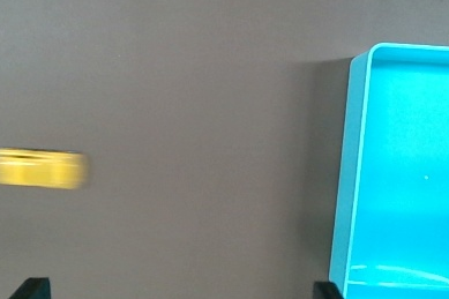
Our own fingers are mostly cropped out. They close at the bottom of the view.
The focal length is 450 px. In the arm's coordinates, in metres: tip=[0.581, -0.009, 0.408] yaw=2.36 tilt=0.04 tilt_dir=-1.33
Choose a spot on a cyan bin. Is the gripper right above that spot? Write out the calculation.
Cyan bin: pixel (349, 196)
Spot straight below the gripper: (215, 144)
Gap right in the picture: about 0.153 m
Gap up in the picture: about -0.052 m
Picture right, in the arm's axes = (cos(yaw), sin(yaw)) = (cos(2.36), sin(2.36)) = (-0.710, 0.704)
Picture up, in the arm's axes = (-sin(yaw), cos(yaw)) = (-0.704, -0.710)
Move = gap right * picture right + gap up * picture up = 0.153 * (-0.710, 0.704) + (-0.052) * (-0.704, -0.710) = (-0.072, 0.145) m
Target = tip + move = (0.581, -0.009) + (-0.072, 0.145) = (0.509, 0.136) m
Distance to move = sqrt((-0.072)^2 + 0.145^2) = 0.162 m
Lined up (within 0.02 m)? 0.162 >= 0.02, so no
